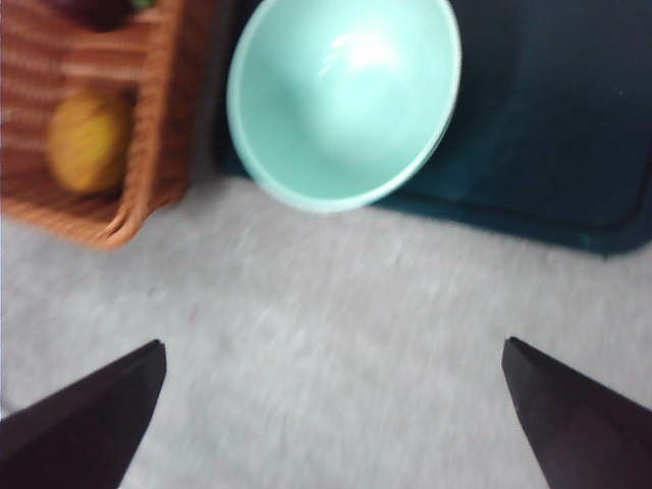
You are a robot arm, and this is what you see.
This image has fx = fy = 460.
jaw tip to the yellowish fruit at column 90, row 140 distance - 10.4 inches
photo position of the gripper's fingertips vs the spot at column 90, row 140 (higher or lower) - lower
